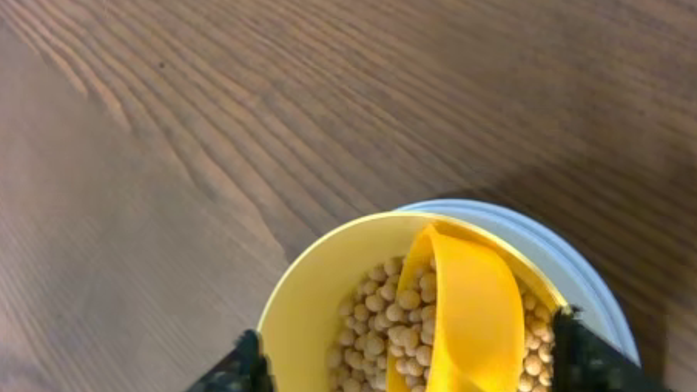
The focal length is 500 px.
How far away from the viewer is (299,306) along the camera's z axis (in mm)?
185

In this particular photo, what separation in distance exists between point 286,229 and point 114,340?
6.06 inches

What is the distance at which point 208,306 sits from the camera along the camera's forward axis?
30.9 cm

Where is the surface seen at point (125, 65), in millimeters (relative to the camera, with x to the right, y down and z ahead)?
(-159, -94, 374)

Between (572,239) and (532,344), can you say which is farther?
(572,239)

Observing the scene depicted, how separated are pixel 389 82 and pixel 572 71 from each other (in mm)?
93

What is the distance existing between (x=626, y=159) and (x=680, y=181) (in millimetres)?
22

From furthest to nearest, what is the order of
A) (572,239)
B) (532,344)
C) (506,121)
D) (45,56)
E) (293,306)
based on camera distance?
(45,56)
(506,121)
(572,239)
(293,306)
(532,344)

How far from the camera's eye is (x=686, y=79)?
19.5 centimetres

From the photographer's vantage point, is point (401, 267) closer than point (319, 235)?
Yes

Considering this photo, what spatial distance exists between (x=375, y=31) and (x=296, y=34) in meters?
0.05

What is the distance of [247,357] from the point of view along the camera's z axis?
91 mm

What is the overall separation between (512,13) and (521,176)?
81 mm

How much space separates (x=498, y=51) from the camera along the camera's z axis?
0.24 meters

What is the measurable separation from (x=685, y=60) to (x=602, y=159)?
0.172ft

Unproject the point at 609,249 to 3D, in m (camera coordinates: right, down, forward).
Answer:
(0.111, 0.023, 0.203)

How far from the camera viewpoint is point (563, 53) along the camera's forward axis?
22.2 cm

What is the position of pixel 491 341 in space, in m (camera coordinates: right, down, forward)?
(0.041, 0.042, 0.142)

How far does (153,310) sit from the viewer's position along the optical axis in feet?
1.09

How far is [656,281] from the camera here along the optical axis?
7.59 inches

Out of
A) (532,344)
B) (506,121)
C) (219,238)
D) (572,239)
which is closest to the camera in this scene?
(532,344)

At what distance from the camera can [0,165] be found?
1.436 feet

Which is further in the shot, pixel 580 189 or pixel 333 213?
pixel 333 213
